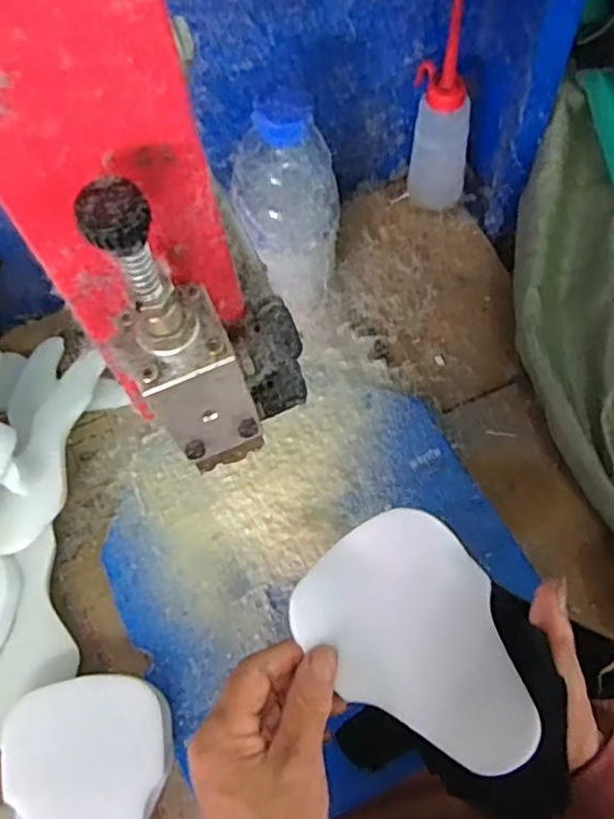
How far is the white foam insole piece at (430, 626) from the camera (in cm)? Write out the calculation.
Opposite edges: (338, 542), (521, 767)
Physical span ≈ 15.2 cm
Span in the image = √((521 − 338)² + (767 − 542)²) = 290 px
Focal length ≈ 660 px
Distance = focal length × physical span / span in the image = 660 × 15.2 / 290 = 34.6 cm
